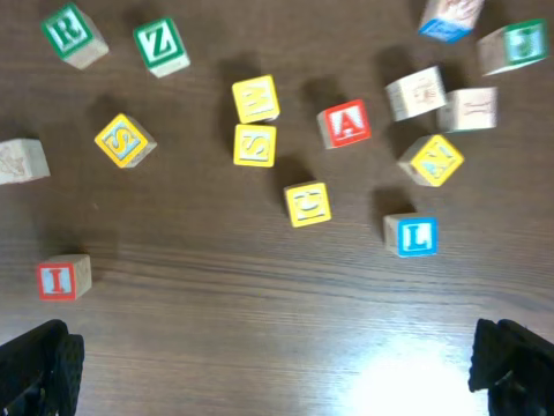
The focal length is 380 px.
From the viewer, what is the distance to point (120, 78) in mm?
302

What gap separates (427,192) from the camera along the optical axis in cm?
33.4

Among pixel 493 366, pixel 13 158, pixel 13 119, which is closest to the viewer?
pixel 493 366

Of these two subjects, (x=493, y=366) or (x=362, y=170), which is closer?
(x=493, y=366)

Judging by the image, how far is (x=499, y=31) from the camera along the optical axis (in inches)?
11.62

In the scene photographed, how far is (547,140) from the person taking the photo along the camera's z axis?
1.103 ft

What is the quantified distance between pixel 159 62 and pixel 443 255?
0.289m

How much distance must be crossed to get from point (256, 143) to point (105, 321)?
0.685 ft

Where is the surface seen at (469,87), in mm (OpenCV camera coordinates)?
(163, -103, 325)

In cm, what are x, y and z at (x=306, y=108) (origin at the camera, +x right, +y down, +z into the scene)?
(2.4, -8.4, 31.7)

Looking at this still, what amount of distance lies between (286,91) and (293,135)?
37 millimetres

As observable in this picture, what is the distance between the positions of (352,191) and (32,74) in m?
0.286

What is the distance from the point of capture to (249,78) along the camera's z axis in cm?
31.0

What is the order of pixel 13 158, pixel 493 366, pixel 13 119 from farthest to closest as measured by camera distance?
pixel 13 119, pixel 13 158, pixel 493 366

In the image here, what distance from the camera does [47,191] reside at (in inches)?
12.19

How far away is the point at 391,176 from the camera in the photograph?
0.329 metres

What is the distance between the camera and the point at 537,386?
0.071 metres

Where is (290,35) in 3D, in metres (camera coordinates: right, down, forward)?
(0.011, -0.143, 0.309)

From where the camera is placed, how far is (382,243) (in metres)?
0.336

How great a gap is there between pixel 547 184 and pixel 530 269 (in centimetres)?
7.8

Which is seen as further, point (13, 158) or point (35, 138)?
point (35, 138)

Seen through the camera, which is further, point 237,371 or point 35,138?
point 237,371

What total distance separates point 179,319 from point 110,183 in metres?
0.135
